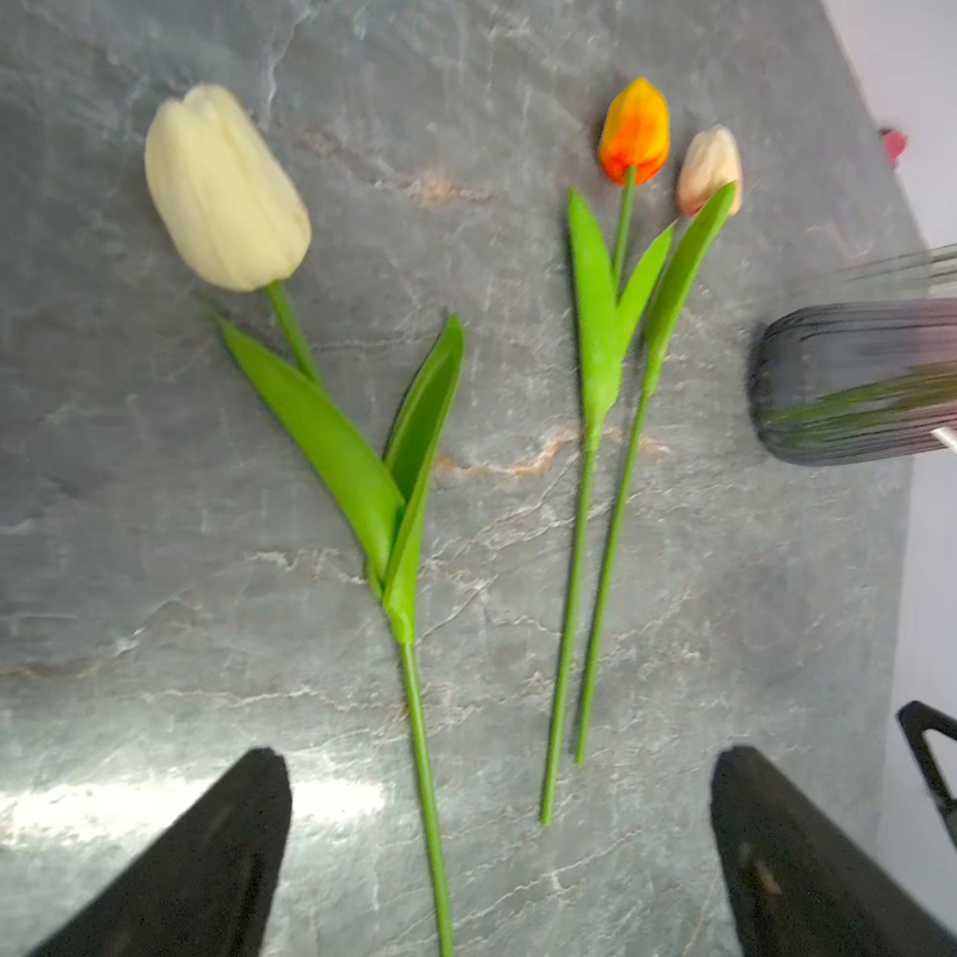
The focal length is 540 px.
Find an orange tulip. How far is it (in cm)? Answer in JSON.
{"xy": [637, 127], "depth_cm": 25.1}
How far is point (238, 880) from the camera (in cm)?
8.5
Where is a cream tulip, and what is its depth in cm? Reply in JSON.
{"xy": [711, 164], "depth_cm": 29.4}
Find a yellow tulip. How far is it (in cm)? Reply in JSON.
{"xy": [222, 191], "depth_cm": 13.5}
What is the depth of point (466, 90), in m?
0.22
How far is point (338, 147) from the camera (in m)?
0.18
